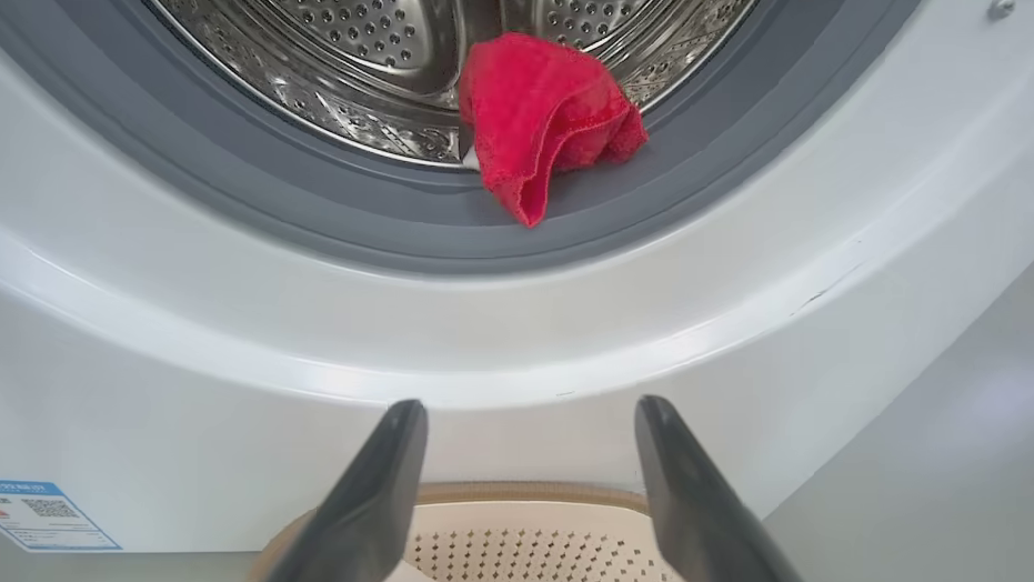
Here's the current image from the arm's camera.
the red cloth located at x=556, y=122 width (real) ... 67 mm
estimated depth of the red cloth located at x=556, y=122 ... 223 mm
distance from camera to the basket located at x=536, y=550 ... 384 mm
